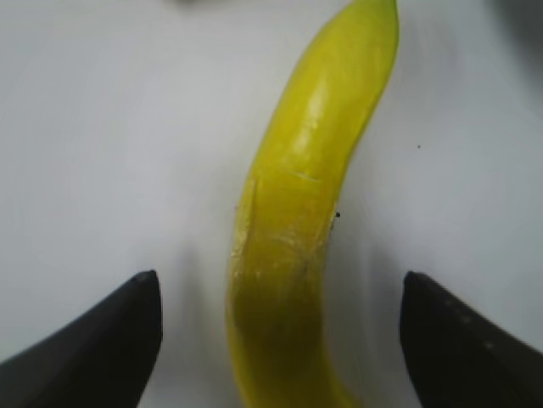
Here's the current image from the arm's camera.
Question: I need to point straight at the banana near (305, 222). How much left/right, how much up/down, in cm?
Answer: Right by 0.9 cm; up by 1.4 cm.

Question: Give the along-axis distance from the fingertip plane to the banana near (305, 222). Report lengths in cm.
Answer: Roughly 2.7 cm.

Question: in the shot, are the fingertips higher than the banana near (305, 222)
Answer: No.

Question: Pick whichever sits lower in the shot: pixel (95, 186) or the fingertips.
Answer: The fingertips.

